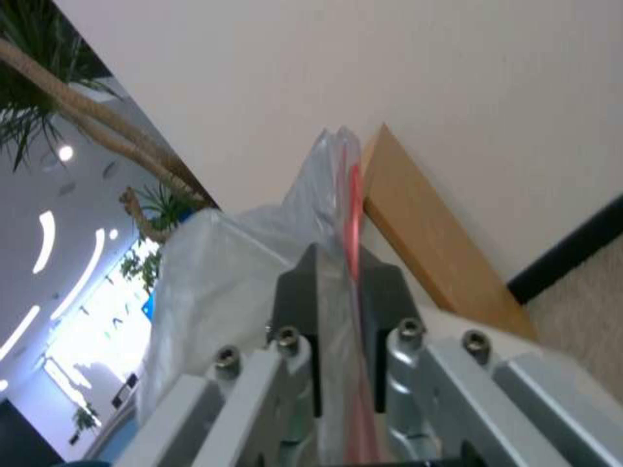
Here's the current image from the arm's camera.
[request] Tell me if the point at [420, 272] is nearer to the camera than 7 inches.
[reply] no
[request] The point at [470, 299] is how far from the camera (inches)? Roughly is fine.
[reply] 19 inches
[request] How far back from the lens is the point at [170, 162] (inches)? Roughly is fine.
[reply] 51 inches
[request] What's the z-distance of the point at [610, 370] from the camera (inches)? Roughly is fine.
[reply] 19 inches
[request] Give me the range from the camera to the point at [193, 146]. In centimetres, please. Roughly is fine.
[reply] 87 centimetres
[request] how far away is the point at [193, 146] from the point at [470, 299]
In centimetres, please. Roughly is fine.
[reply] 74 centimetres
